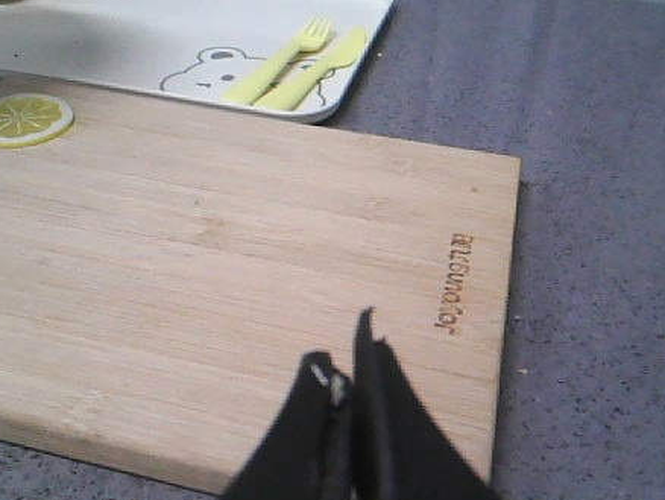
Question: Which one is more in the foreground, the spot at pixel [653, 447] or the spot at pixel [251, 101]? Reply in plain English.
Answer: Measured from the camera, the closer of the spot at pixel [653, 447] and the spot at pixel [251, 101] is the spot at pixel [653, 447].

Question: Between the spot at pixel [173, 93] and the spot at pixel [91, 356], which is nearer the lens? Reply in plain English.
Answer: Comparing the spot at pixel [91, 356] and the spot at pixel [173, 93], the smaller distance from the camera belongs to the spot at pixel [91, 356].

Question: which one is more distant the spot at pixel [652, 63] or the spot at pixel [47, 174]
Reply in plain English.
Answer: Out of the spot at pixel [652, 63] and the spot at pixel [47, 174], the one further from the camera is the spot at pixel [652, 63].

